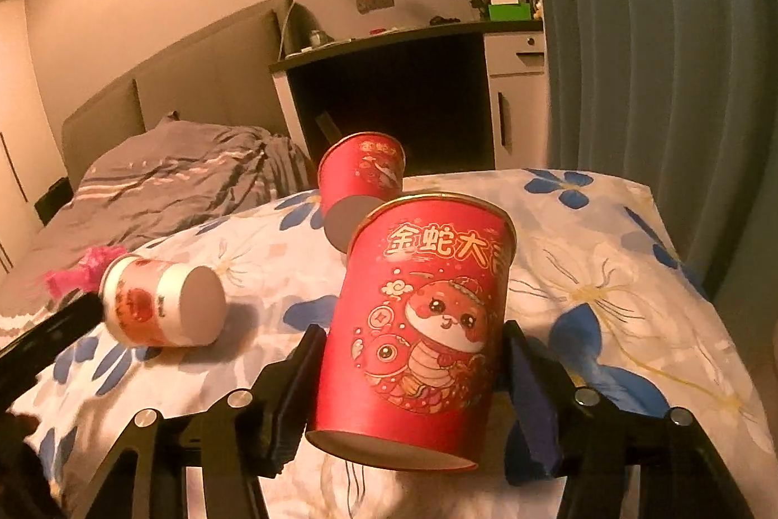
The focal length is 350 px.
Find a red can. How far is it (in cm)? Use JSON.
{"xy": [408, 371], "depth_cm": 7.8}
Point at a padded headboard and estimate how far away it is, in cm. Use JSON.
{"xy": [213, 76], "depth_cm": 119.1}
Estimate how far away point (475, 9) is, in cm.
128.9
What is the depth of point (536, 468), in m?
0.107
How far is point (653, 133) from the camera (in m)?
0.535
